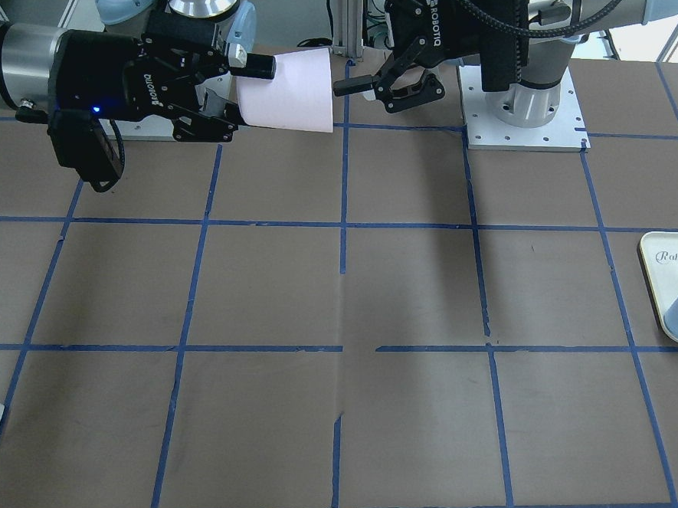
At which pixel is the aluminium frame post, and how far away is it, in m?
(348, 4), 1.087 m
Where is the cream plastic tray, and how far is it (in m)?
(674, 261), 0.961 m
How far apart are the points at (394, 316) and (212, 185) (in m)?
0.426
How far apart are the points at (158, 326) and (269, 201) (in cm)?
29.5
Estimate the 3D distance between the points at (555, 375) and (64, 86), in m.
0.745
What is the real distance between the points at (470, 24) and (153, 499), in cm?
70.9
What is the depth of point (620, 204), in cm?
102.6
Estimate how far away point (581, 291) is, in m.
0.928
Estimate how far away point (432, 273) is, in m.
0.933
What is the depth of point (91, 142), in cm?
43.4
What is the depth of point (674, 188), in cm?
104.9
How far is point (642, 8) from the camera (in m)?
0.451
